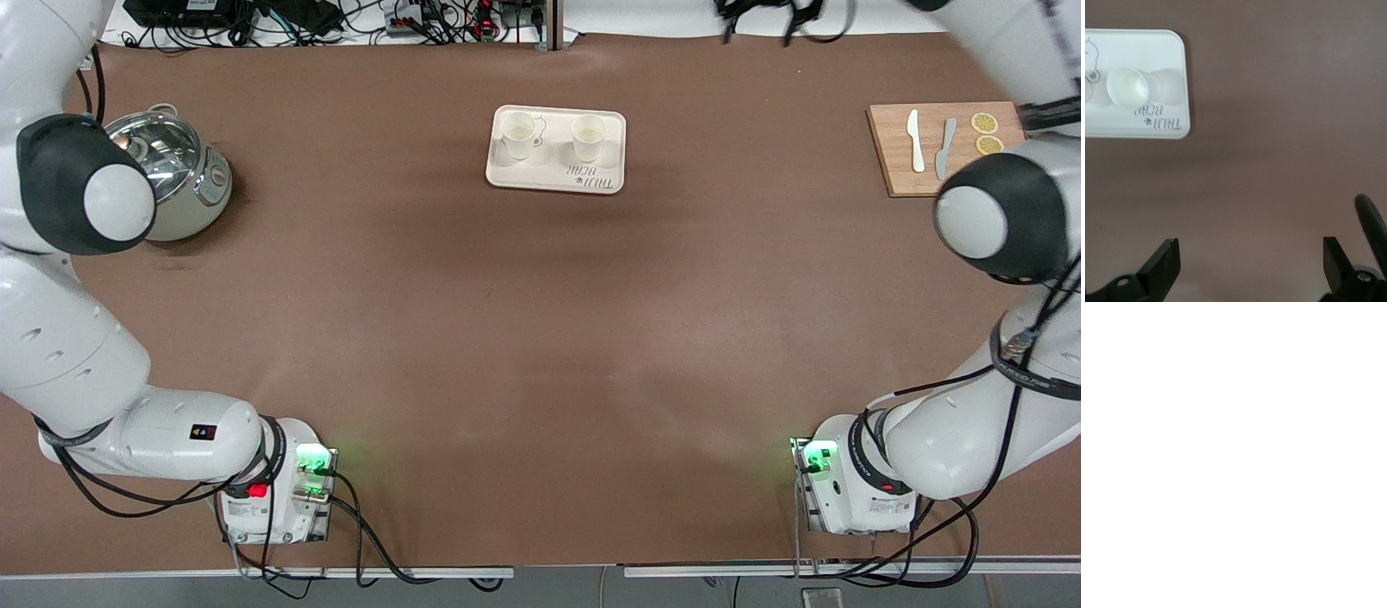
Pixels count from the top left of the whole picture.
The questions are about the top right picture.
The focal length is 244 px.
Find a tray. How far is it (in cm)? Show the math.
Pixel: (1102, 126)
Edges: (1126, 137), (1128, 29)
Size in the image = sqrt((1128 - 1126)^2 + (137 - 29)^2) = 108 px
True size: about 22.6 cm
Depth = focal length * true size / size in the image = 244 * 22.6 / 108 = 51.1 cm
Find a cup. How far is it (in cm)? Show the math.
Pixel: (1128, 86)
Edges: (1131, 108), (1135, 69)
Size in the image = sqrt((1135 - 1131)^2 + (108 - 69)^2) = 39 px
True size: about 7.8 cm
Depth = focal length * true size / size in the image = 244 * 7.8 / 39 = 48.8 cm
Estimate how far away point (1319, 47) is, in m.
0.480
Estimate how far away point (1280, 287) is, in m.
0.658
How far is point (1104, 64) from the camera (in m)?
0.502
